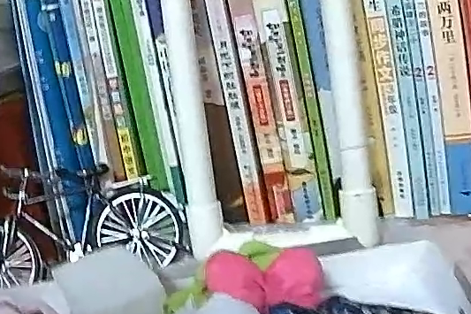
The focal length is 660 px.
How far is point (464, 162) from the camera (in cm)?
46.8
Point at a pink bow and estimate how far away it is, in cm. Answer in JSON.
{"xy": [292, 279], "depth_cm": 32.2}
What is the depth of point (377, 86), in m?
0.466
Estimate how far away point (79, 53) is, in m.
0.465
